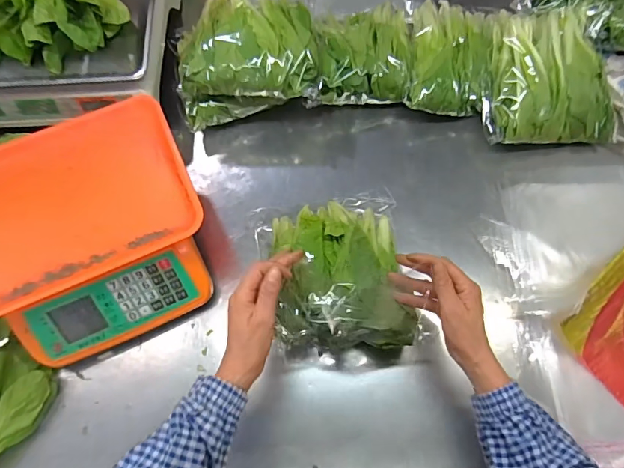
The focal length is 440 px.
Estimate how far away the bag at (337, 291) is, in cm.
55.2
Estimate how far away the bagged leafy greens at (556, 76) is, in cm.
65.8
